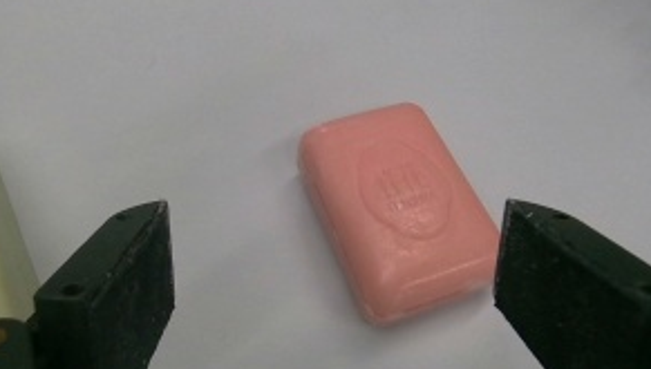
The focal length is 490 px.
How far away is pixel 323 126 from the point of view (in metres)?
0.186

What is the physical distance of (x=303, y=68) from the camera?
0.784 feet

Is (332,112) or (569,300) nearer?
(569,300)

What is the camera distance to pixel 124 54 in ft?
0.761

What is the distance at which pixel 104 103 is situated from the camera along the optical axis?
215 millimetres

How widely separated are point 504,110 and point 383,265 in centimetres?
11.8

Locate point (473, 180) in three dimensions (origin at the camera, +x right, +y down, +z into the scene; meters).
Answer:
(0.063, -0.002, 0.214)

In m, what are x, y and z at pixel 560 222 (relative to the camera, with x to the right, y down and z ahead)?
(0.042, 0.007, 0.091)

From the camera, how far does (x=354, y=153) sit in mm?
179

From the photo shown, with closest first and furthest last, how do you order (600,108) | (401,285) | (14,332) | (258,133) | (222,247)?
(14,332) < (401,285) < (222,247) < (258,133) < (600,108)

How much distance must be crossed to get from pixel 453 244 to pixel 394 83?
0.335 feet

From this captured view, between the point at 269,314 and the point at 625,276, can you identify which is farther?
the point at 269,314

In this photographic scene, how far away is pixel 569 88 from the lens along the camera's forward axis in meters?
0.249

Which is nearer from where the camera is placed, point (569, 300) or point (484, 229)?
point (569, 300)

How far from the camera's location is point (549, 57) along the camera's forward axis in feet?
0.852

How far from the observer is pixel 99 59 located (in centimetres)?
22.9

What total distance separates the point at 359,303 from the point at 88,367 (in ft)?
0.372

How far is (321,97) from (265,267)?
0.292 ft

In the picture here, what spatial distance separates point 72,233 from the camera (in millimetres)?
180

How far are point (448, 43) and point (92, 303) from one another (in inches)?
9.19

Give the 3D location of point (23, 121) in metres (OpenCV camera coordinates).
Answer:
(-0.134, -0.028, 0.205)

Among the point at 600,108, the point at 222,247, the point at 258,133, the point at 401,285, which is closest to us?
the point at 401,285

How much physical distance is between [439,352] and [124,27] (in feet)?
0.690
